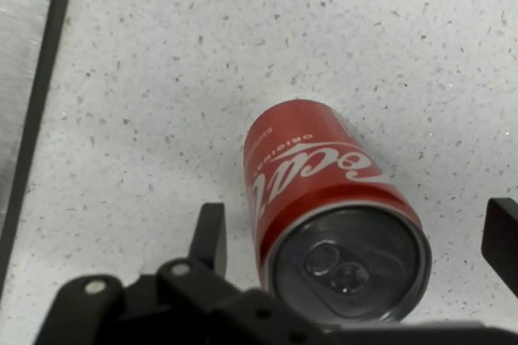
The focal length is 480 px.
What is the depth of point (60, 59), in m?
0.22
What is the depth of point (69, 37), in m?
0.21
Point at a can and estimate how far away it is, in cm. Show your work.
Location: (335, 209)
Edge pixels: (253, 223), (407, 201)
Apparent span = √((407 − 253)² + (223 − 201)²) = 156 px
Actual span ≈ 5.2 cm
Distance = focal length × actual span / apparent span = 480 × 5.2 / 156 = 16.0 cm
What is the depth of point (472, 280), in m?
0.29
